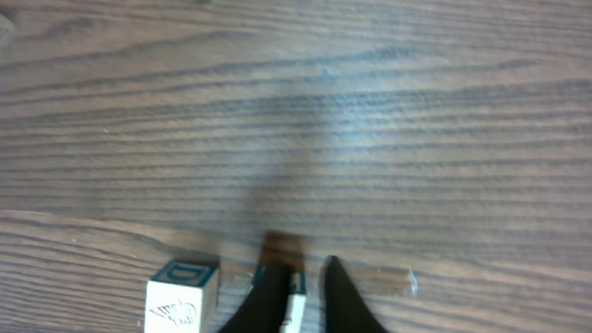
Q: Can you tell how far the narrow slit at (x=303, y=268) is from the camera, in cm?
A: Roughly 18.2 cm.
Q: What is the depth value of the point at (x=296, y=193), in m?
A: Roughly 0.179 m.
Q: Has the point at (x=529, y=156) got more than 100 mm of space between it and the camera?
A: Yes
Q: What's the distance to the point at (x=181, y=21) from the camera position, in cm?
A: The point at (x=181, y=21) sits about 17.2 cm away.
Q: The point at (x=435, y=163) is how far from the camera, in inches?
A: Somewhere near 6.9 in.
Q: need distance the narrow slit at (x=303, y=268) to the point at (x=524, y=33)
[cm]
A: They're about 18.6 cm apart.
